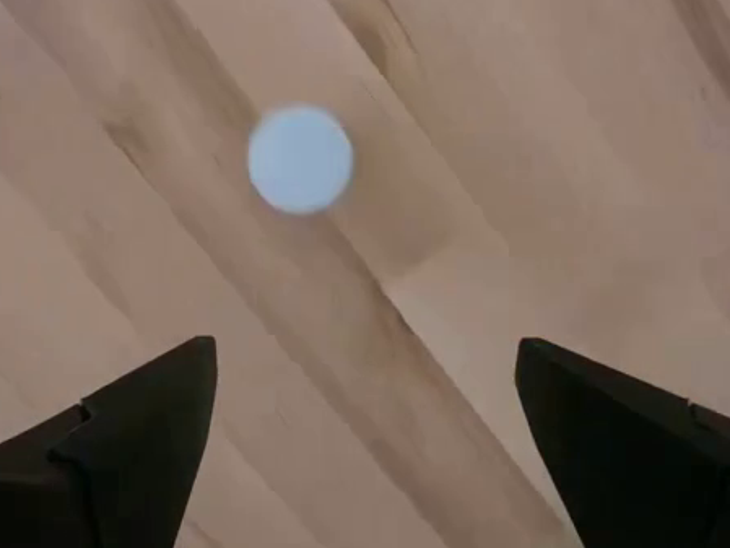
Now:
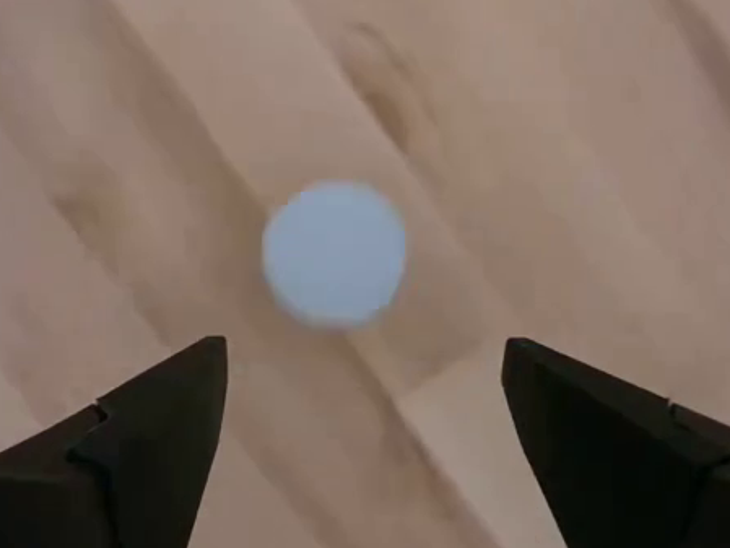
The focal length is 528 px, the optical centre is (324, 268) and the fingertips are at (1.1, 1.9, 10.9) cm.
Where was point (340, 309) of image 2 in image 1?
[302, 200]
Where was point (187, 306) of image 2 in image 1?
[209, 207]
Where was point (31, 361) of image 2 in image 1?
[99, 257]
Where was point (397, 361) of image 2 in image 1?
[383, 254]
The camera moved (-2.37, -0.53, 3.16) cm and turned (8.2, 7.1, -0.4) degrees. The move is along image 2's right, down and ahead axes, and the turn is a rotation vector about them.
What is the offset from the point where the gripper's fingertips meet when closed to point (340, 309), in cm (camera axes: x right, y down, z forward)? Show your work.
In image 1: (302, 200)
Lens distortion: small
With the camera's turn undone = (302, 200) rotated by (-8.2, -7.1, 0.4) degrees = (236, 275)
Shift in x = 236 - 340 = -104 px
Pixels from centre = 236 - 324 = -88 px
Depth = (focal length × move right - pixels from centre × move ahead) / shift = (528 × (-2.37) - (-88) × 3.16) / (-104) = (-1251.36 - (-278.08)) / (-104) = -973.28 / (-104) = 9.4 cm
Right of the camera = (x - centre x) × depth / focal length = (340 - 324) × 9.4 / 528 = 0.3 cm
Down from the camera = (y - centre y) × depth / focal length = (309 - 268) × 9.4 / 528 = 0.7 cm
From the fingertips = (right, down, depth) - fingertips = (0.3, 0.7, 9.4) - (1.1, 1.9, 10.9) = (-0.8, -1.2, -1.5) cm
Between the fingers? maybe
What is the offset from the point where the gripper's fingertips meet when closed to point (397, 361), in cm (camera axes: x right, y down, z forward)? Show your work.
In image 1: (383, 254)
Lens distortion: small
With the camera's turn undone = (383, 254) rotated by (-8.2, -7.1, 0.4) degrees = (317, 330)
Shift in x = 317 - 397 = -80 px
Pixels from centre = 317 - 324 = -7 px
Depth = (focal length × move right - pixels from centre × move ahead) / shift = (528 × (-2.37) - (-7) × 3.16) / (-80) = (-1251.36 - (-22.12)) / (-80) = -1229.24 / (-80) = 15.4 cm
Right of the camera = (x - centre x) × depth / focal length = (397 - 324) × 15.4 / 528 = 2.1 cm
Down from the camera = (y - centre y) × depth / focal length = (361 - 268) × 15.4 / 528 = 2.7 cm
From the fingertips = (right, down, depth) - fingertips = (2.1, 2.7, 15.4) - (1.1, 1.9, 10.9) = (1.0, 0.8, 4.5) cm
Between the fingers? no
